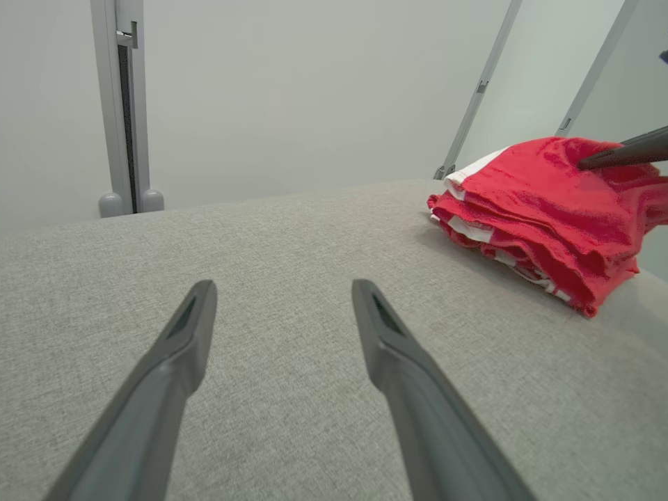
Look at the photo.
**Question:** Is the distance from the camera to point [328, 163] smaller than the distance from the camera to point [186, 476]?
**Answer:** no

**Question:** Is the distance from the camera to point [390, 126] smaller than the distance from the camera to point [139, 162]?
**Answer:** no

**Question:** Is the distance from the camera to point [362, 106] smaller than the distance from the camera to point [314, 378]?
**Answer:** no

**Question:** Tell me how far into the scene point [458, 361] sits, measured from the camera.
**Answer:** Approximately 21.7 cm.

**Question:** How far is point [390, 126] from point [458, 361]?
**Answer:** It comes to 81.4 cm.

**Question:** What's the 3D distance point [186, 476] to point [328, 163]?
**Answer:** I'd say 79.6 cm.

